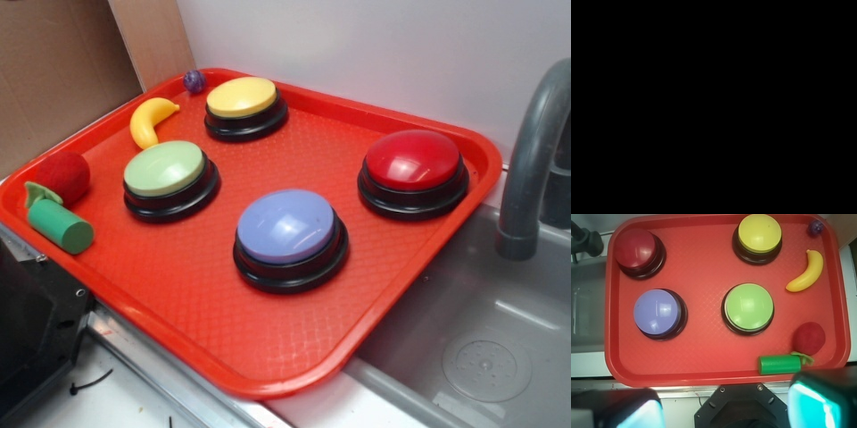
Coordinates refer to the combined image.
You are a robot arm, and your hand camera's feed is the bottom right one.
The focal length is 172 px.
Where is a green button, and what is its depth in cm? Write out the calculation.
Pixel: (749, 306)
Opposite edges: (724, 306), (773, 306)
Size in pixels = 773 - 724 = 49 px
Physical size ≈ 7.4 cm
Distance from the camera = focal length × physical size / size in pixels = 172 × 7.4 / 49 = 26.0 cm
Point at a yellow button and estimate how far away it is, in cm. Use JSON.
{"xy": [759, 233], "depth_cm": 27.0}
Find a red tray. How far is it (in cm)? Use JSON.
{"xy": [705, 365], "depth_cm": 28.7}
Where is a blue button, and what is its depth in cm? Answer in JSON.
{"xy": [658, 312], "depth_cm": 25.6}
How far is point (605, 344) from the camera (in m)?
0.28
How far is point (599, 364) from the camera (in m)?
0.29
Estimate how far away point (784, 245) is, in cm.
30.0
